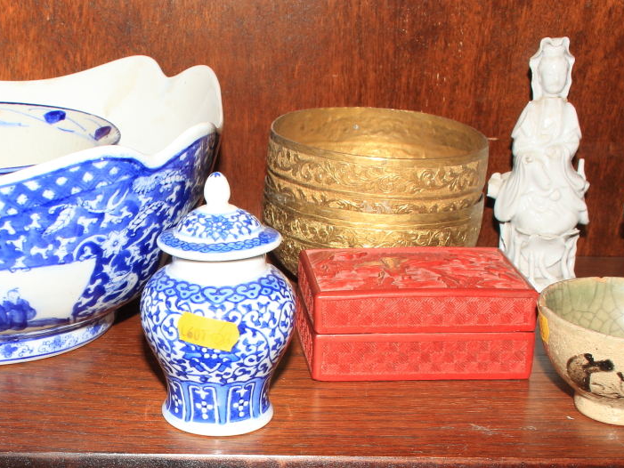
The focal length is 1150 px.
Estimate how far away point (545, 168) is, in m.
0.795
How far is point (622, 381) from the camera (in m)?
0.646
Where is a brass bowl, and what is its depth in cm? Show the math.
Pixel: (372, 180)
Endpoints: (265, 182), (484, 178)
Size in the image = √((484 − 265)² + (182 − 178)²) = 219 px
Actual size ≈ 14.9 cm
Depth = focal length × actual size / size in the image = 1150 × 14.9 / 219 = 78.2 cm
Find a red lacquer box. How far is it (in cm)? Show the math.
Pixel: (416, 313)
Endpoints: (299, 311), (534, 318)
Size in the image = √((534 − 299)² + (318 − 311)²) = 235 px
Actual size ≈ 14.6 cm
Depth = focal length × actual size / size in the image = 1150 × 14.6 / 235 = 71.4 cm
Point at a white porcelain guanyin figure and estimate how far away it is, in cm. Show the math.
Pixel: (544, 174)
Endpoints: (538, 288), (554, 40)
Size in the image = √((554 − 538)² + (288 − 40)²) = 249 px
Actual size ≈ 17.3 cm
Depth = focal length × actual size / size in the image = 1150 × 17.3 / 249 = 79.9 cm
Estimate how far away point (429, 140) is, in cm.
86.3
